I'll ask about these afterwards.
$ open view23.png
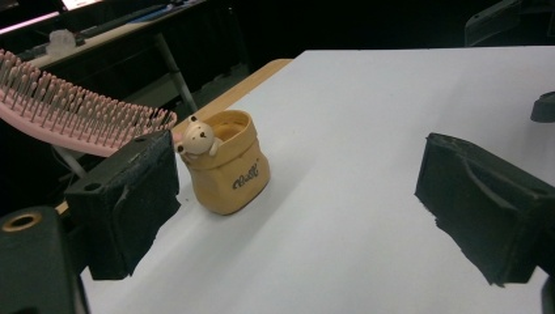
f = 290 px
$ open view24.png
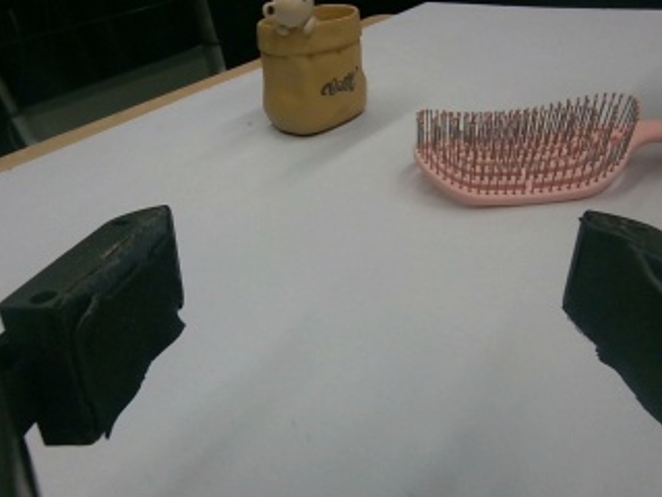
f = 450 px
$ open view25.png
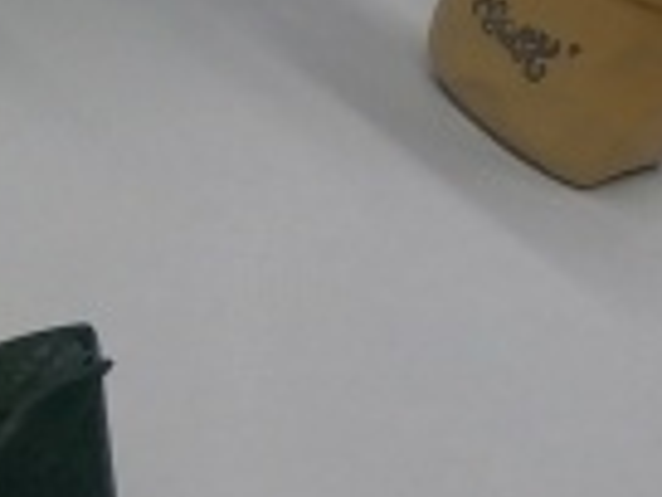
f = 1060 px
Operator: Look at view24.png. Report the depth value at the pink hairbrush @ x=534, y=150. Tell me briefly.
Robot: Somewhere near 251 millimetres.
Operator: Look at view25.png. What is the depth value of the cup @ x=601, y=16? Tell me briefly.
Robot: It's about 271 millimetres away.
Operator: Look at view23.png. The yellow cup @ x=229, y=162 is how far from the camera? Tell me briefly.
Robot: Looks like 261 millimetres.
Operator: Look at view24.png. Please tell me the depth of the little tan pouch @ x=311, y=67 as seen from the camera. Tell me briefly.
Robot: I'd say 318 millimetres.
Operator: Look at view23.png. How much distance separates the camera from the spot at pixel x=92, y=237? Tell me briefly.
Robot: It's about 67 millimetres away.
